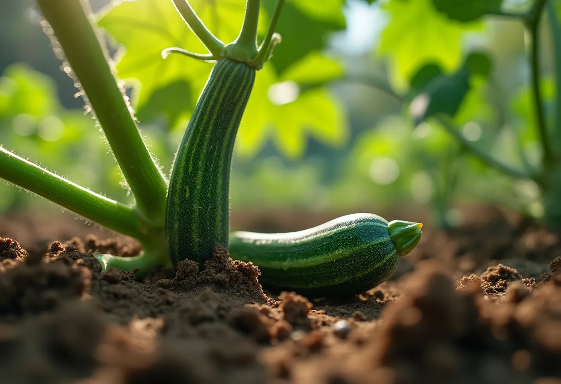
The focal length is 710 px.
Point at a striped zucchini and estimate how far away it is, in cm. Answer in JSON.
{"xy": [207, 165], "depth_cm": 55.0}
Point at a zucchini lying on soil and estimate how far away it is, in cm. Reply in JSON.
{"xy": [329, 254], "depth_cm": 57.9}
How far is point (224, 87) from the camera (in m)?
0.542
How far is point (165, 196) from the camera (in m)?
0.566
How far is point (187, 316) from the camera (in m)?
0.461
